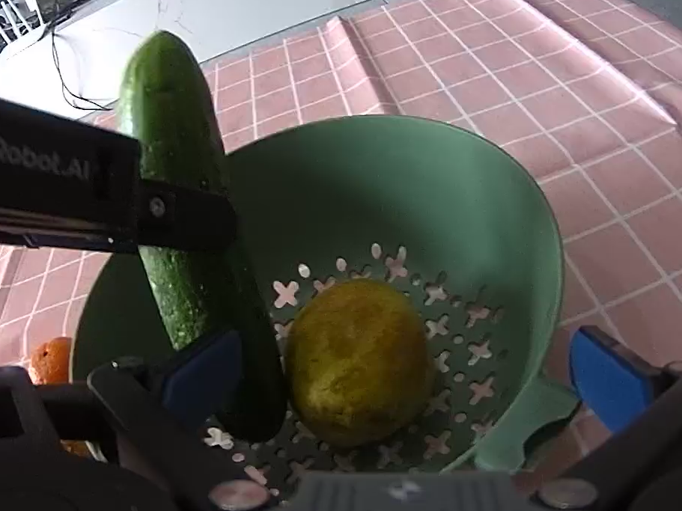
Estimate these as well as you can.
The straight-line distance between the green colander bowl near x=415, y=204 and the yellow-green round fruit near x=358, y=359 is 0.101 metres.
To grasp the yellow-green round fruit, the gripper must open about 0.053 metres.
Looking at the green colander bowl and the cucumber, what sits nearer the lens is the cucumber.
